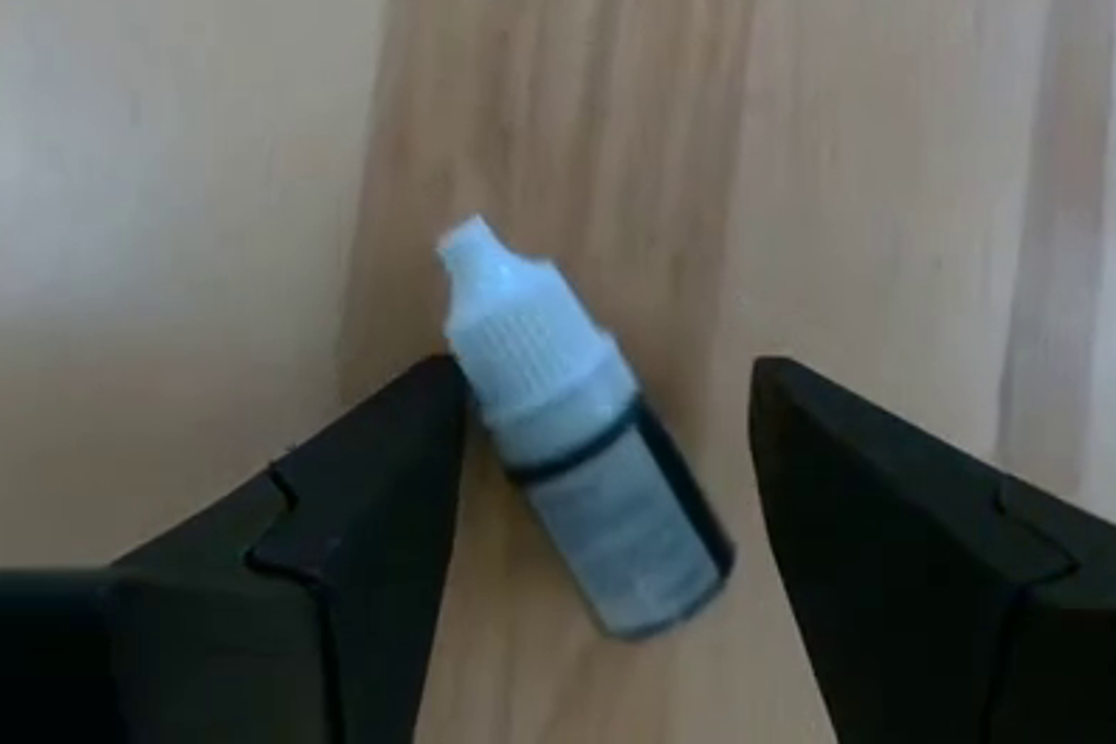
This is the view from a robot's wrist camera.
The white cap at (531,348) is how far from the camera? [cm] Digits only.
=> 8.3
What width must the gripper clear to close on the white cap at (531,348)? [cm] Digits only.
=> 1.2
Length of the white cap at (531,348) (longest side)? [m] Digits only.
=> 0.018
